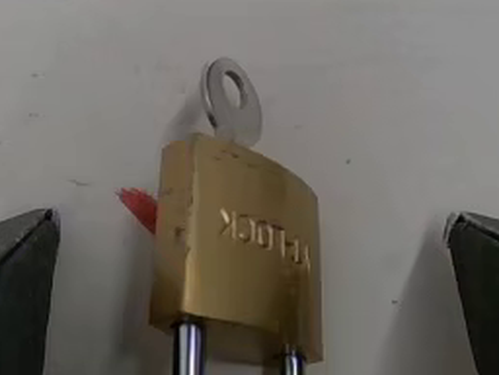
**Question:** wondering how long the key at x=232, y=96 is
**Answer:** about 1.4 cm

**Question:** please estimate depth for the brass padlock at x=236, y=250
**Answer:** about 9.5 cm

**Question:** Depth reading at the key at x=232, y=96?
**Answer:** about 11.1 cm

